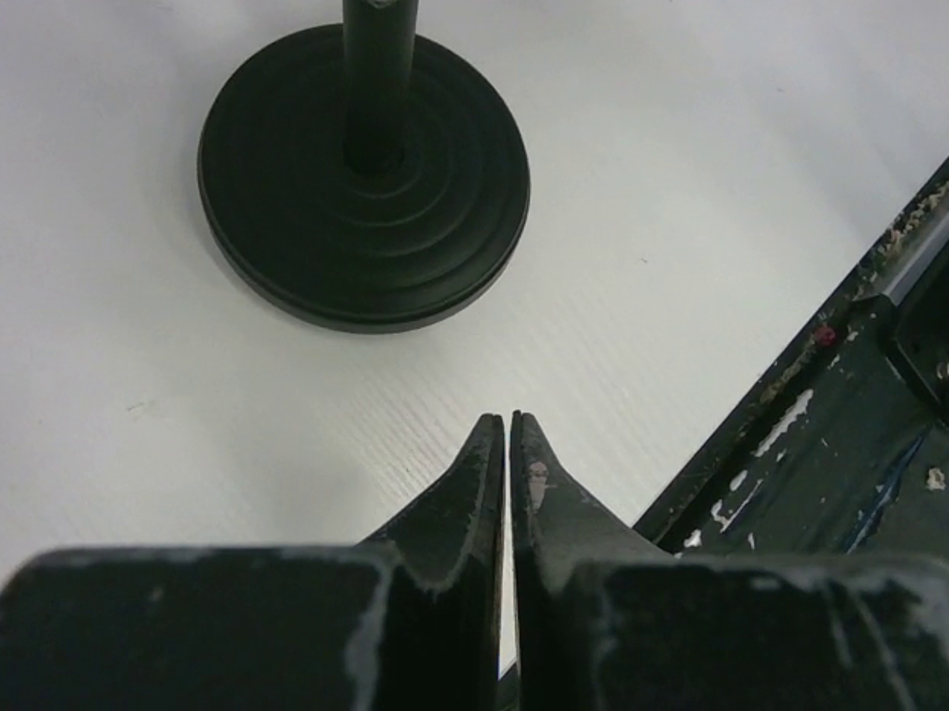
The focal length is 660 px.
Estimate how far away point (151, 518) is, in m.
0.196
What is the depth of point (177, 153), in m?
0.220
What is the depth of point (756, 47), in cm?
33.8
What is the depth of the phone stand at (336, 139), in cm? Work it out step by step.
Real span ≈ 11.3 cm
Endpoints: (269, 46), (457, 309)
Span in the image = √((457 - 269)² + (309 - 46)²) = 323 px
Distance from the camera = focal length × real span / span in the image = 660 × 11.3 / 323 = 23.1 cm
